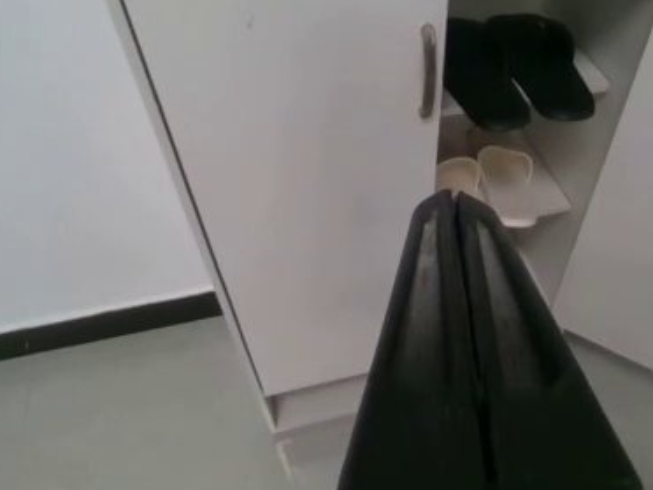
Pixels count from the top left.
Do you think the spot at pixel [641, 125] or the spot at pixel [2, 427] is closer to the camera?
spot at pixel [641, 125]
What's the depth to the spot at pixel [373, 109]? In m, please. Number only.
0.524
Tell me the distance between the camera and the spot at pixel [553, 169]. In m, please. Number only.
0.847
For the spot at pixel [587, 346] and the spot at pixel [430, 23], whose distance to the camera is larger?
spot at pixel [587, 346]
